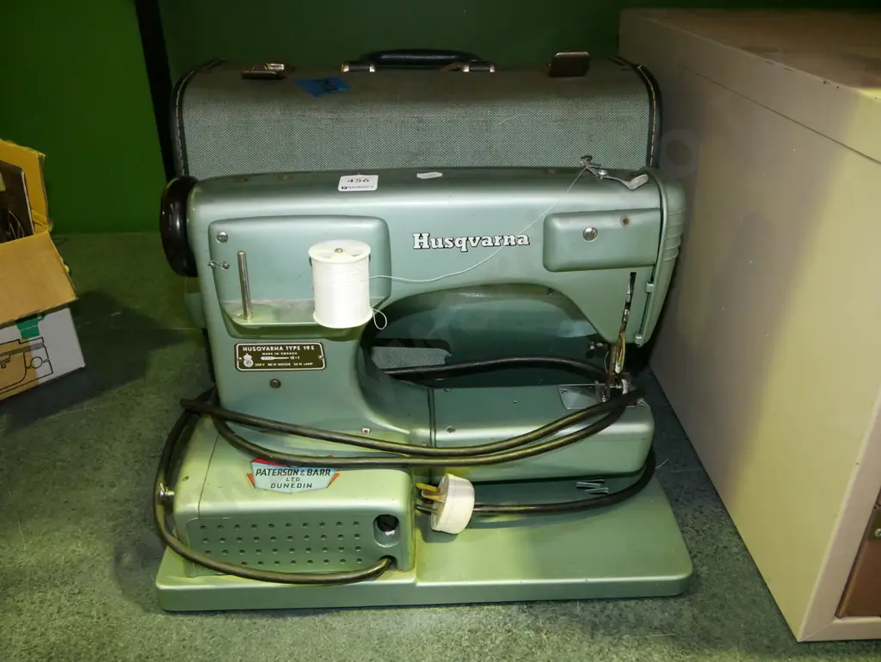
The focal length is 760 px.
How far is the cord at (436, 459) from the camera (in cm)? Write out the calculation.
Edges: (152, 495), (654, 462)
Actual span ≈ 39.8 cm
Span in pixels = √((654 − 152)² + (495 − 462)²) = 503 px
Distance from the camera = focal length × actual span / span in pixels = 760 × 39.8 / 503 = 60.1 cm
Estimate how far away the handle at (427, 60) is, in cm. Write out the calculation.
Edges: (342, 64), (492, 63)
Actual span ≈ 14.0 cm
Span in pixels = √((492 − 342)² + (64 − 63)²) = 150 px
Distance from the camera = focal length × actual span / span in pixels = 760 × 14.0 / 150 = 70.9 cm
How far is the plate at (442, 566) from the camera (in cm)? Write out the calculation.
Edges: (165, 610), (682, 533)
Actual span ≈ 43.6 cm
Span in pixels = √((682 − 165)² + (610 − 533)²) = 523 px
Distance from the camera = focal length × actual span / span in pixels = 760 × 43.6 / 523 = 63.4 cm
